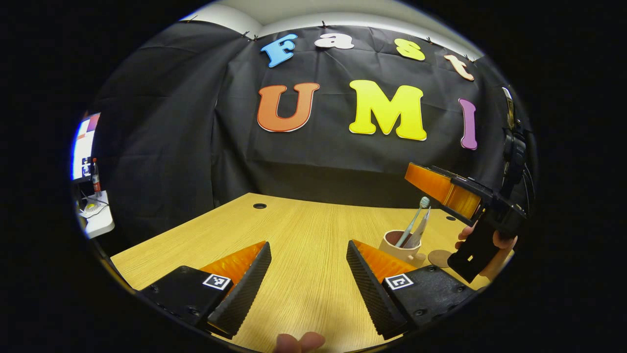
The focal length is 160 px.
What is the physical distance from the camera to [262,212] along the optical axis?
0.468 meters

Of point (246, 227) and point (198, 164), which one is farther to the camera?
point (198, 164)

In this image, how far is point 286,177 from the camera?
2.105 ft

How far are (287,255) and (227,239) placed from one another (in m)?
0.142

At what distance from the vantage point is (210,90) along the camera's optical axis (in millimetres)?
516

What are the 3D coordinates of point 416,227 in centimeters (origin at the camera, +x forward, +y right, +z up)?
(39.9, 33.4, -17.6)

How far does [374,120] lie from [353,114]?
8.9 centimetres

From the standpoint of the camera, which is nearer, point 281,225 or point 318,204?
point 281,225

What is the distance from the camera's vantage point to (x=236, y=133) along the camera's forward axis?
62.5cm

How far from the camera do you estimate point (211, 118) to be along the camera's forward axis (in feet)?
1.906

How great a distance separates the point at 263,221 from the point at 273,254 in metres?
0.151

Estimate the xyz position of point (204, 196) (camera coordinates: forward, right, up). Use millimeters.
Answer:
(599, -500, -92)

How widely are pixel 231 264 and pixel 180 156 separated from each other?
24.68 inches

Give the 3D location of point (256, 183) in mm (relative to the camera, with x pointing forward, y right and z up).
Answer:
(673, -249, -19)

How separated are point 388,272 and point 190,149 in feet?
2.426

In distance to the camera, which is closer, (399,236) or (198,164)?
(399,236)

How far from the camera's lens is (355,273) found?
10.3 centimetres

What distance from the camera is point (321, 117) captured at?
59.8 cm

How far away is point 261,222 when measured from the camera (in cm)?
39.7

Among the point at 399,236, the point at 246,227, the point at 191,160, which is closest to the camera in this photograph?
the point at 399,236

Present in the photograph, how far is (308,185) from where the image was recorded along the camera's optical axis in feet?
2.068

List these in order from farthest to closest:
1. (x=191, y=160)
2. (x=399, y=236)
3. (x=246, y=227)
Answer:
(x=191, y=160) > (x=246, y=227) > (x=399, y=236)

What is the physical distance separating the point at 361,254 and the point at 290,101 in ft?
2.289
